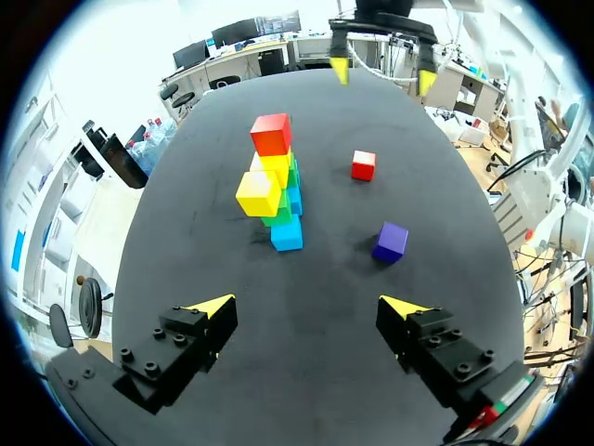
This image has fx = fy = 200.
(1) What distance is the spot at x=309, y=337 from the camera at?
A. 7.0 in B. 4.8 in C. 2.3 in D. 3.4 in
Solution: A
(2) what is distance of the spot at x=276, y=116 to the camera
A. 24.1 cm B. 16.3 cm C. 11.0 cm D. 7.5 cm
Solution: B
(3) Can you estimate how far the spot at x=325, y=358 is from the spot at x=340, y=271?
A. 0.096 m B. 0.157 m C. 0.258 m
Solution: A
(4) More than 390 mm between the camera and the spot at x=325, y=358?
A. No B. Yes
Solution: A
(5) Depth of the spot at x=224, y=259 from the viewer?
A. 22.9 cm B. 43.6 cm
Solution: A
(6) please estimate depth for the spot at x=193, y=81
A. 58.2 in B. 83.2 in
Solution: B
